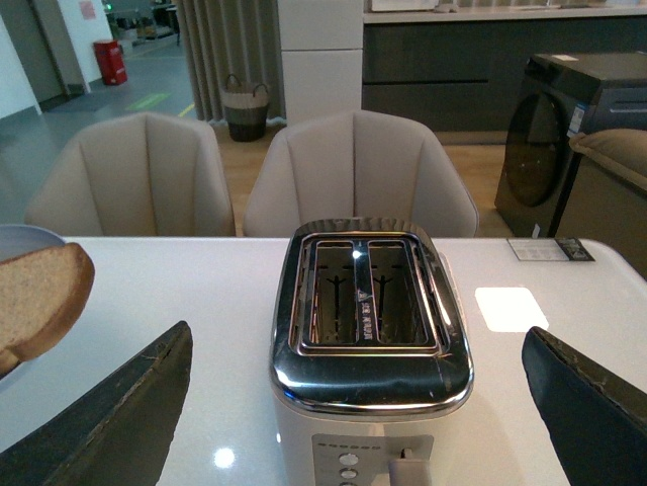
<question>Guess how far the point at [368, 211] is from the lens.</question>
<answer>91.8 cm.</answer>
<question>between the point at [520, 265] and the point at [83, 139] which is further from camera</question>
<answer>The point at [83, 139].</answer>
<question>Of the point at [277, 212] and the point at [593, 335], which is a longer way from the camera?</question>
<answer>The point at [277, 212].</answer>
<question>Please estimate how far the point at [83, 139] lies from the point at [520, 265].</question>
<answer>96.4 cm.</answer>
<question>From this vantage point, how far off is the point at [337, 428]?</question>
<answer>26.6 cm.</answer>
